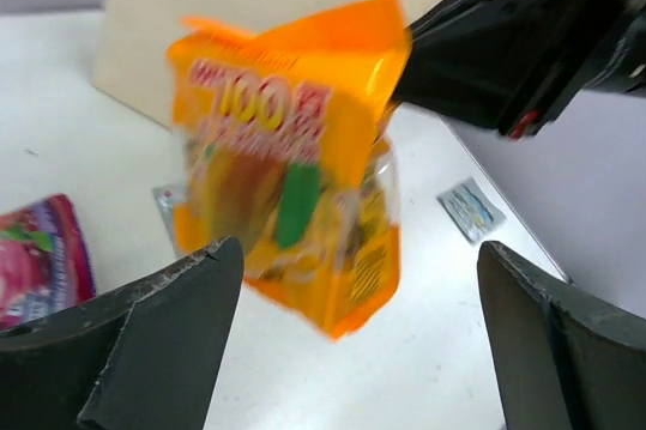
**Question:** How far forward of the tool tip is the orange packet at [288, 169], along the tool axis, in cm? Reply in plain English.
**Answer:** For the fingertips to be even with the orange packet at [288, 169], the arm must advance 6.2 cm.

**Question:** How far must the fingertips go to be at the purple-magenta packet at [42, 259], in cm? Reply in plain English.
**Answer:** Straight-line range from the fingertips to the purple-magenta packet at [42, 259]: 34.7 cm.

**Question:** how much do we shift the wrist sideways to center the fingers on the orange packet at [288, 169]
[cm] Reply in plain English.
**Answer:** Seen from the wrist camera, the orange packet at [288, 169] is offset from the fingertips by 3.4 cm left.

